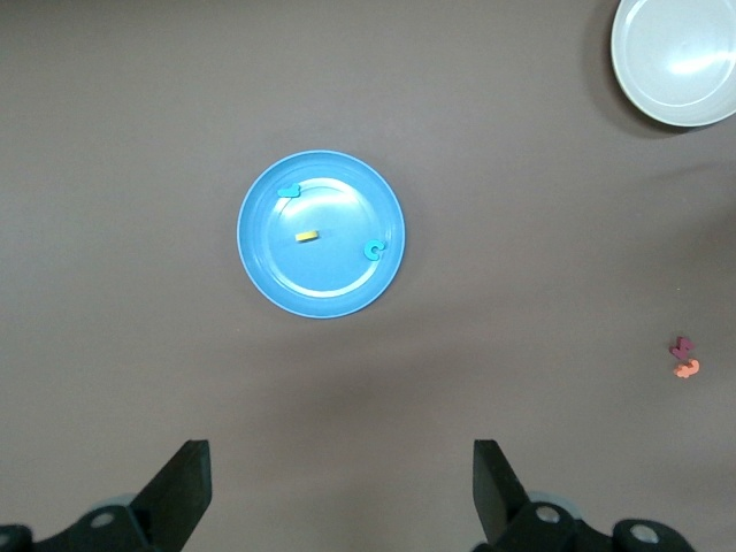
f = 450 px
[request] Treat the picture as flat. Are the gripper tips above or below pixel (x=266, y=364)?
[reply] below
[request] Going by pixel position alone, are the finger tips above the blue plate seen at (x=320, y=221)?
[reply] no
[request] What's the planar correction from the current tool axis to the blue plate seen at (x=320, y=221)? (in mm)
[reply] 52 mm to the left and 101 mm up
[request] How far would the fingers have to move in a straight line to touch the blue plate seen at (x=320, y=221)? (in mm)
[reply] roughly 403 mm
